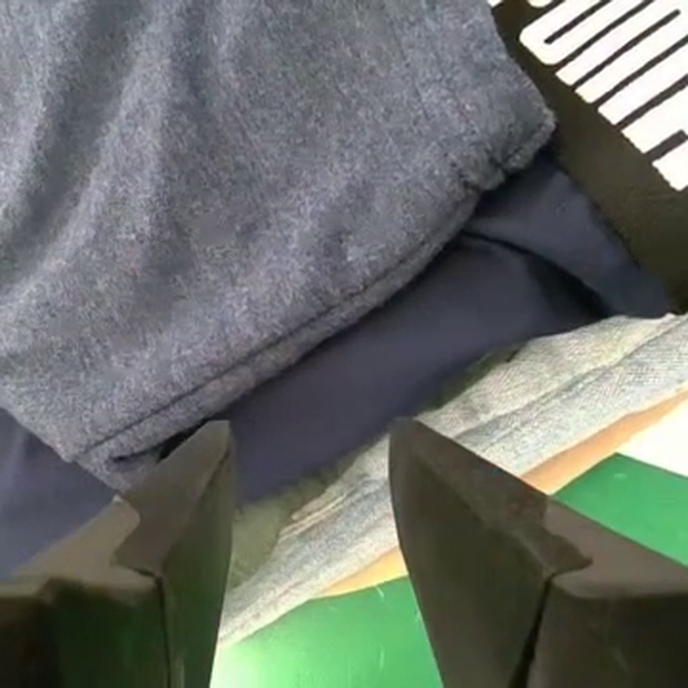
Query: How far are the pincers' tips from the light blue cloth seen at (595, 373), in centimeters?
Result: The light blue cloth seen at (595, 373) is 9.6 cm away.
